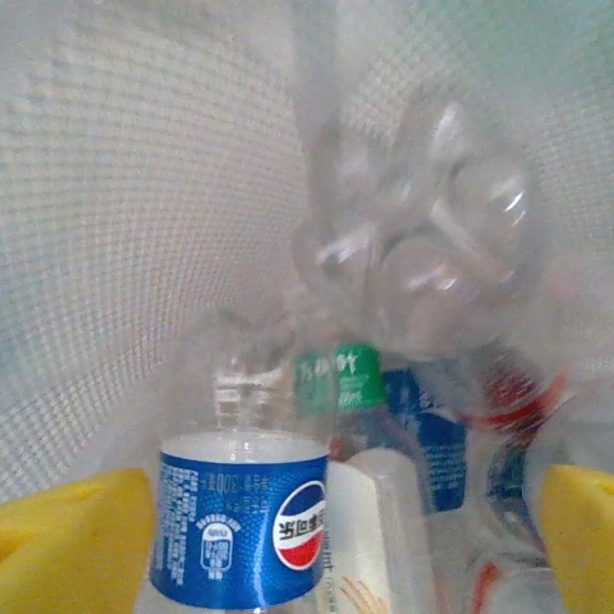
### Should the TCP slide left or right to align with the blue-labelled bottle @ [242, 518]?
Compared with the jaws, the blue-labelled bottle @ [242, 518] is off to the left.

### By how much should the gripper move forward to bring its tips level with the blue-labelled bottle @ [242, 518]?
The remaining forward travel before the fingers are even with the blue-labelled bottle @ [242, 518] is 3.8 centimetres.

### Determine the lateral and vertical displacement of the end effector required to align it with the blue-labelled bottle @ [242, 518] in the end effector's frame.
Aligning the claw with the blue-labelled bottle @ [242, 518] in the gripper frame takes 3.0 centimetres left and 5.0 centimetres down.

